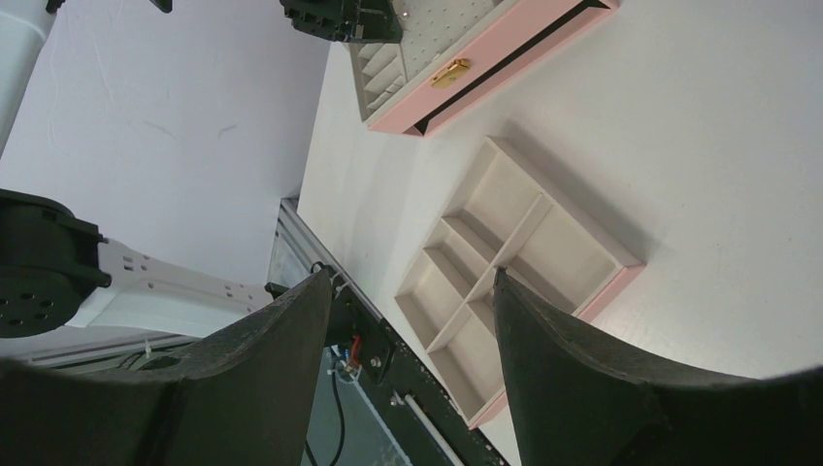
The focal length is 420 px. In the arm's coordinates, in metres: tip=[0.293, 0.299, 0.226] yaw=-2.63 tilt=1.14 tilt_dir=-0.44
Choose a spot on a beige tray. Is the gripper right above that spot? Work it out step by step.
Beige tray: at (514, 233)
Where the gripper would land: (661, 246)
Offset right in the picture ≈ -0.105 m
Offset up in the picture ≈ 0.005 m
Picture right, in the arm's axes = (cos(yaw), sin(yaw)) = (cos(-2.63), sin(-2.63)) = (-0.872, -0.490)
Picture up, in the arm's axes = (-sin(yaw), cos(yaw)) = (0.490, -0.872)
Move = offset right × picture right + offset up × picture up = -0.105 × (-0.872, -0.490) + 0.005 × (0.490, -0.872) = (0.094, 0.047) m
New position = tip + move = (0.293, 0.299) + (0.094, 0.047) = (0.387, 0.346) m
Distance to move = √(0.094² + 0.047²) = 0.105 m
Lined up (within 0.02 m)? 0.105 ≥ 0.02, so no
